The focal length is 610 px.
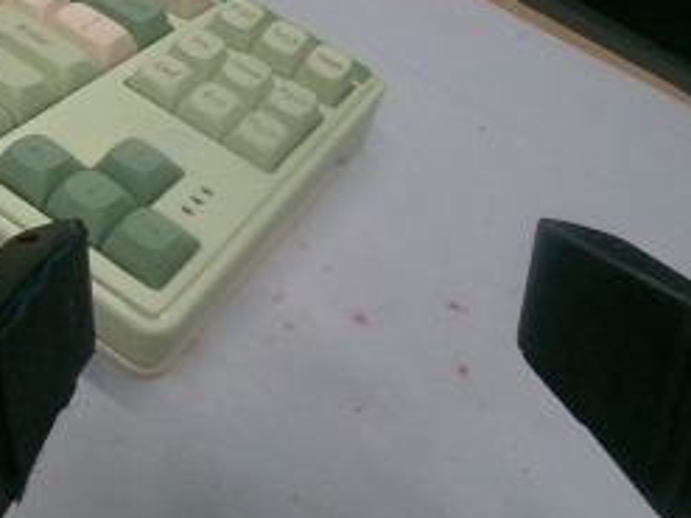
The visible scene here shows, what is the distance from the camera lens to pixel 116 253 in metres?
0.15

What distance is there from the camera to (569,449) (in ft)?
0.66

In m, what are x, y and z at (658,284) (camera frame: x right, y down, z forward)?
(0.038, 0.003, 0.082)

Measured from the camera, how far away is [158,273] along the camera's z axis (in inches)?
5.85

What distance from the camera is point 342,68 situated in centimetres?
21.8

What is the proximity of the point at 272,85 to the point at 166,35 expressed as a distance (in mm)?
44

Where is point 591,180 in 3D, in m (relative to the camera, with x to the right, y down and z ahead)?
(0.121, -0.040, 0.322)

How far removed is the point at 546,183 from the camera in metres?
0.30

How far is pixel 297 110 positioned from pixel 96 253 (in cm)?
8.4

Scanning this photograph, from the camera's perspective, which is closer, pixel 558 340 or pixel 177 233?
pixel 558 340

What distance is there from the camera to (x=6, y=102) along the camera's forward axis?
0.16m

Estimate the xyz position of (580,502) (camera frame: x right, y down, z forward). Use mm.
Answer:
(67, 71, 190)

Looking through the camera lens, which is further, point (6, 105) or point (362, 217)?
point (362, 217)

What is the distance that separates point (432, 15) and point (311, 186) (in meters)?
0.23

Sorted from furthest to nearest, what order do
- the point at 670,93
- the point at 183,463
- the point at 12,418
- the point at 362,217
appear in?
the point at 670,93 > the point at 362,217 > the point at 183,463 > the point at 12,418

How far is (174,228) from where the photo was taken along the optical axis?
0.504ft

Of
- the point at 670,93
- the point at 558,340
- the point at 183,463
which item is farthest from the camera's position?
the point at 670,93

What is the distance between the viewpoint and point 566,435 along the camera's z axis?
0.20 m

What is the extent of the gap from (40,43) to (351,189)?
4.83 inches

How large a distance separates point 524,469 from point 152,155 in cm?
14.1

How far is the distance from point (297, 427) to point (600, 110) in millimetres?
302

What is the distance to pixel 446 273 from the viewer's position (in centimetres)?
23.1

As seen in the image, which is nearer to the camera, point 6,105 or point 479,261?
point 6,105
